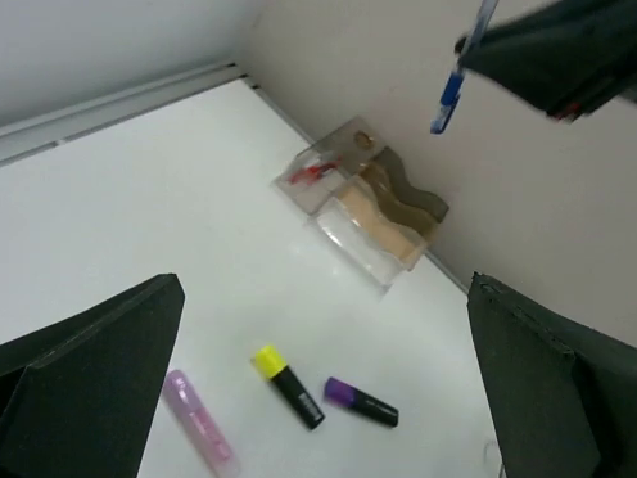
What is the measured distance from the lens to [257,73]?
3.177ft

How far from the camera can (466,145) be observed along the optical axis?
0.854 metres

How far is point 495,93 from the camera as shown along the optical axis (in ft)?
2.592

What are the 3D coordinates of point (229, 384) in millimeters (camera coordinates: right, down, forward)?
(-94, 154, 542)

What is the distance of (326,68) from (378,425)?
609mm

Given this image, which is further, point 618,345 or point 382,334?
point 382,334

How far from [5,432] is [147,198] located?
1.892 ft

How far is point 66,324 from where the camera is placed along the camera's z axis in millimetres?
106

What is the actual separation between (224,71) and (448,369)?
64.0 cm

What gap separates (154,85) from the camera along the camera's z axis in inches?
30.46

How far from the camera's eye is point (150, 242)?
0.590 meters

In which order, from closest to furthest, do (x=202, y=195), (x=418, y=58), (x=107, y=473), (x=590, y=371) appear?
(x=590, y=371) → (x=107, y=473) → (x=202, y=195) → (x=418, y=58)

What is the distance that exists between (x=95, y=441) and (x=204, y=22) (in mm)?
796

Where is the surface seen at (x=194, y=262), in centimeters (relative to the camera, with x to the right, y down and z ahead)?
(-14.7, 2.8, 60.8)

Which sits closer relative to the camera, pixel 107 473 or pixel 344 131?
pixel 107 473

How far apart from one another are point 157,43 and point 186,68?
5.01 inches

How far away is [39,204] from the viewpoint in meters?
0.540

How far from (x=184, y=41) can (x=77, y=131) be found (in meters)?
0.248

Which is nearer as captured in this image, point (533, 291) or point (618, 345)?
point (618, 345)

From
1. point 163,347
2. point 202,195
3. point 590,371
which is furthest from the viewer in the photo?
point 202,195

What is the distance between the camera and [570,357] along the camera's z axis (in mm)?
82

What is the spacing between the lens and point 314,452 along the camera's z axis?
0.549 meters

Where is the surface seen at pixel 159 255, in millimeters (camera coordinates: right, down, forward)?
(-181, 18, 587)
